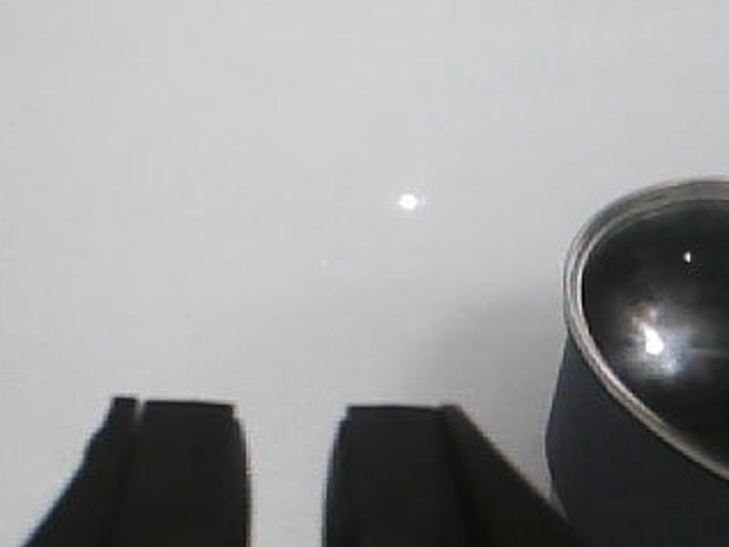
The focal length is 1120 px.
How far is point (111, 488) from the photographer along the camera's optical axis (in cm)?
10.1

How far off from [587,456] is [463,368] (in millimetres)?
101

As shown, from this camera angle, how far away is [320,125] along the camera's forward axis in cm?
63.9

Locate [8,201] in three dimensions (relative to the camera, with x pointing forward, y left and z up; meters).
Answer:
(0.564, 0.181, 0.037)

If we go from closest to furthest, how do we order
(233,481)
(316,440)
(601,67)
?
(233,481) < (316,440) < (601,67)

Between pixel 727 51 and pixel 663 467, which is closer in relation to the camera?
pixel 663 467

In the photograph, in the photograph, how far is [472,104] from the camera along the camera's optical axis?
2.179ft

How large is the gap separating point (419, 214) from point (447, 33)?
0.20 meters

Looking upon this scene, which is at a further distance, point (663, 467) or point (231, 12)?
point (231, 12)

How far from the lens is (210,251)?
544 mm

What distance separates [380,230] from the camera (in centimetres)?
56.5

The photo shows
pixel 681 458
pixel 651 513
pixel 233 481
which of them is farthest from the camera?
pixel 651 513

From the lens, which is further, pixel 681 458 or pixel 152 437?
pixel 681 458

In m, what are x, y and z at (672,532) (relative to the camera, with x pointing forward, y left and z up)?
(0.372, -0.097, -0.082)

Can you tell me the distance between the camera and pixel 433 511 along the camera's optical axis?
0.339 feet

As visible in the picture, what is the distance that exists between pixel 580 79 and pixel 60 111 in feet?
1.03

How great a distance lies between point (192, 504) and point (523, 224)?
0.49 metres

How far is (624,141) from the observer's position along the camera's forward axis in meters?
0.64

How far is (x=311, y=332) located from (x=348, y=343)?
0.058ft

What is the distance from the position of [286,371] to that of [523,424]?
10.1 cm

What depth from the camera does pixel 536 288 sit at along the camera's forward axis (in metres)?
0.54

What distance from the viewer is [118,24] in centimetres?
71.4

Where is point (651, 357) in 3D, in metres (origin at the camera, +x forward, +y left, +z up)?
(0.370, -0.092, -0.027)
